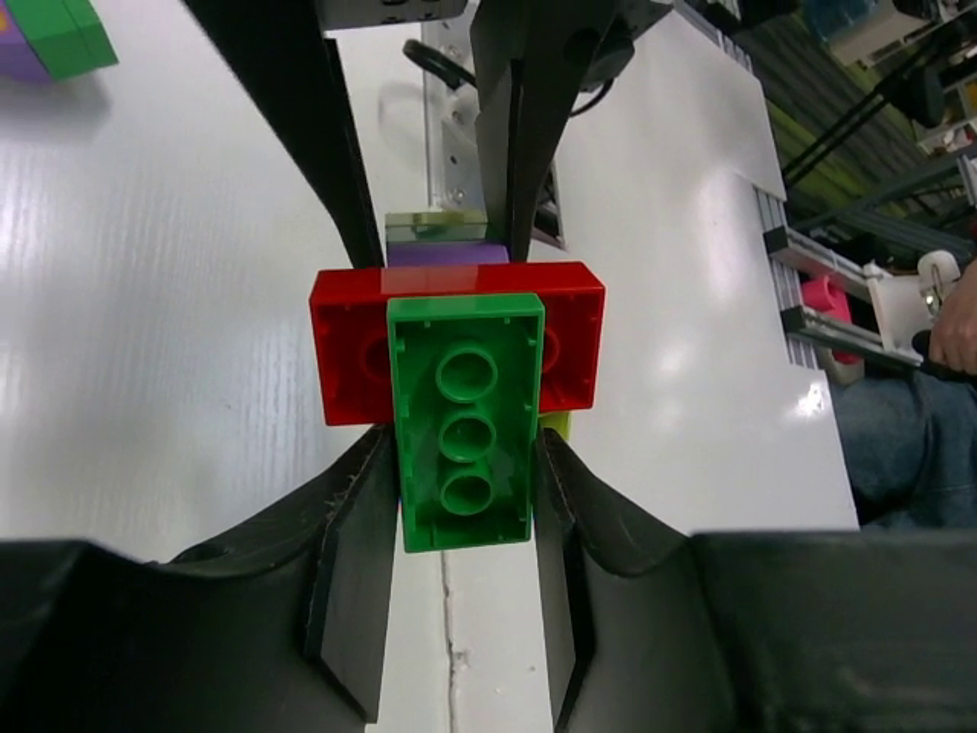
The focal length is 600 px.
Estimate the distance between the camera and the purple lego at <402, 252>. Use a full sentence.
The purple lego at <402, 252> has a depth from the camera of 15.7 centimetres.
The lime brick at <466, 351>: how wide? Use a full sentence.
Edge to edge, the lime brick at <466, 351> spans 3.0 centimetres.
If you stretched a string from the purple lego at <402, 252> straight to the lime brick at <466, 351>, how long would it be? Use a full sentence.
The purple lego at <402, 252> and the lime brick at <466, 351> sit about 4.9 centimetres from each other.
